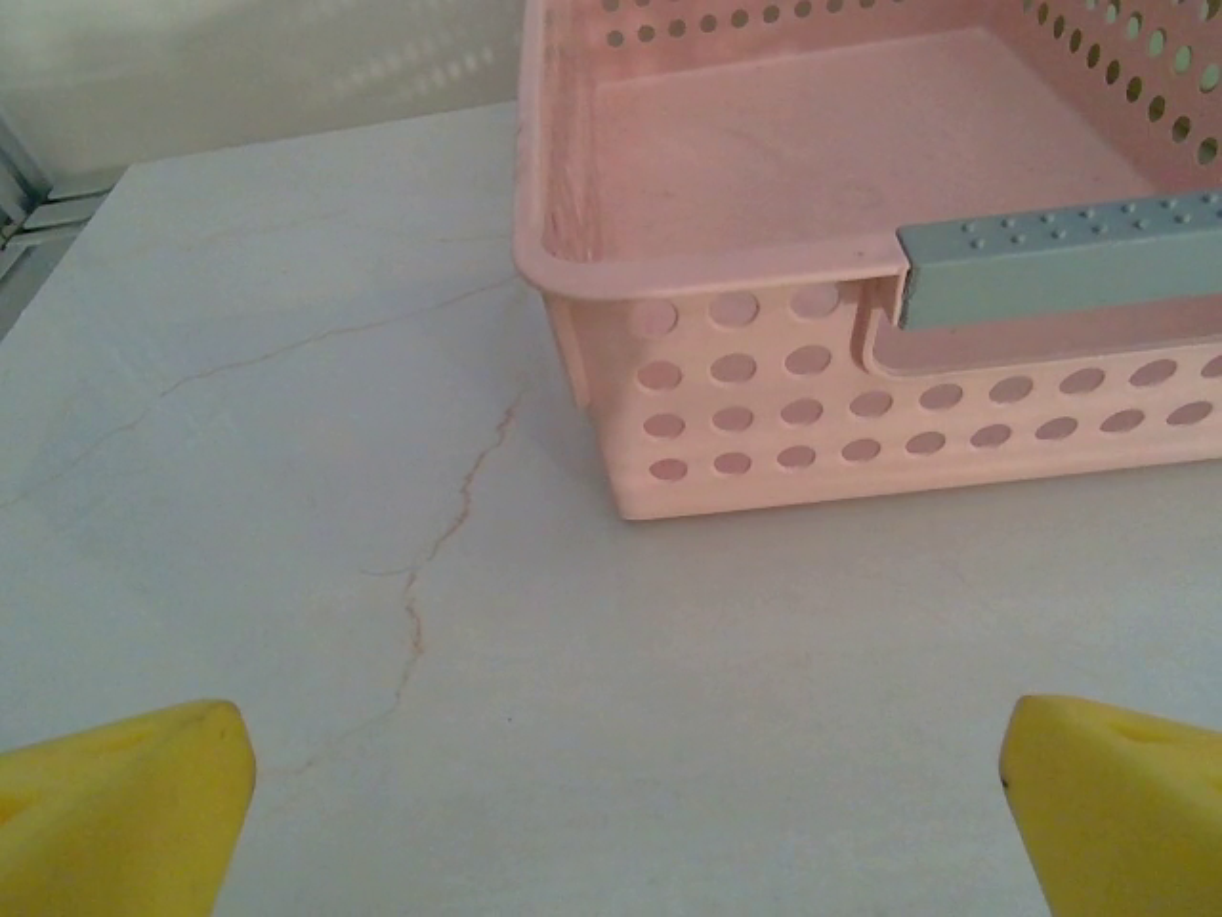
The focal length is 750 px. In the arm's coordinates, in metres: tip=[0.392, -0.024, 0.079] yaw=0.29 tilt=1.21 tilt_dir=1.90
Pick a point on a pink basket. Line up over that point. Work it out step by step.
Pink basket: pixel (728, 157)
Going straight down, the gripper lands at: (662, 878)
Error right in the image ≈ 0.039 m
Error up in the image ≈ 0.258 m
Image right, in the arm's axes = (cos(yaw), sin(yaw)) = (cos(0.29), sin(0.29)) = (0.958, 0.286)
Image up, in the arm's axes = (-sin(yaw), cos(yaw)) = (-0.286, 0.958)
Move = error right * image right + error up * image up = 0.039 * (0.958, 0.286) + 0.258 * (-0.286, 0.958) = (-0.036, 0.258) m
Goal = tip + move = (0.392, -0.024) + (-0.036, 0.258) = (0.356, 0.234) m
Length of the move = sqrt((-0.036)^2 + 0.258^2) = 0.260 m
Already lined up (within 0.02 m)? 0.260 >= 0.02, so no
